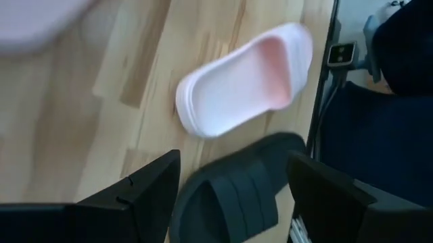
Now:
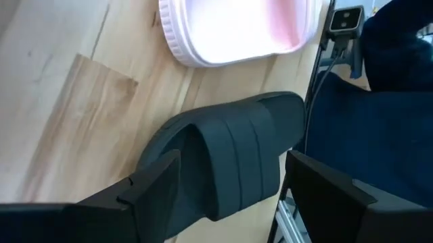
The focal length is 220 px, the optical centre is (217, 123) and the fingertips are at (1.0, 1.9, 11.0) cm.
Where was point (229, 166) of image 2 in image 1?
[235, 210]
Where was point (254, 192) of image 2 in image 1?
[257, 226]
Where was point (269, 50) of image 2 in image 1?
[266, 107]
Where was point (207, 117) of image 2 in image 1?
[217, 174]
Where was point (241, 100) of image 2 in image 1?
[246, 148]
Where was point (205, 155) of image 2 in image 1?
[216, 204]
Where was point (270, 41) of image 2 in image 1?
[266, 99]
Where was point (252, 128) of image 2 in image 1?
[251, 182]
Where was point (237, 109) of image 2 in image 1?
[240, 165]
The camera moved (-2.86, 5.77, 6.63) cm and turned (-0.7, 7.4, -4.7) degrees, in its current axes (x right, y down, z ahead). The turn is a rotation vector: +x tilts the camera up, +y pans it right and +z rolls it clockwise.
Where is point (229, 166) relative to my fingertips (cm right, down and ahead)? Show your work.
In image 1: (235, 210)
Lens distortion: small
With the camera's turn undone = (235, 210) rotated by (0.7, -7.4, 4.7) degrees = (200, 207)
Disparity in y = 207 - 166 = 41 px
Pixels from centre = 207 - 123 = 84 px
Depth = (focal length * move down - pixels from centre * move ahead) / disparity = (220 * 5.77 - 84 * 6.63) / 41 = (1269.4 - 556.92) / 41 = 712.48 / 41 = 17.4 cm
Right of the camera = (x - centre x) * depth / focal length = (229 - 217) * 17.4 / 220 = 0.9 cm
Down from the camera = (y - centre y) * depth / focal length = (166 - 123) * 17.4 / 220 = 3.4 cm
Offset = (right, down, depth) - fingertips = (0.9, 3.4, 17.4) - (1.0, 1.9, 11.0) = (-0.1, 1.5, 6.4) cm
Between the fingers? no
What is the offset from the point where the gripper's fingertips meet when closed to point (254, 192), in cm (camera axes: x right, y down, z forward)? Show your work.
In image 1: (257, 226)
Lens distortion: small
With the camera's turn undone = (257, 226) rotated by (0.7, -7.4, 4.7) degrees = (220, 223)
Disparity in x = 220 - 254 = -34 px
Pixels from centre = 220 - 217 = 3 px
Depth = (focal length * move right - pixels from centre * move ahead) / disparity = (220 * (-2.86) - 3 * 6.63) / (-34) = (-629.2 - 19.89) / (-34) = -649.09 / (-34) = 19.1 cm
Right of the camera = (x - centre x) * depth / focal length = (254 - 217) * 19.1 / 220 = 3.2 cm
Down from the camera = (y - centre y) * depth / focal length = (192 - 123) * 19.1 / 220 = 6.0 cm
Offset = (right, down, depth) - fingertips = (3.2, 6.0, 19.1) - (1.0, 1.9, 11.0) = (2.2, 4.1, 8.1) cm
Between the fingers? no
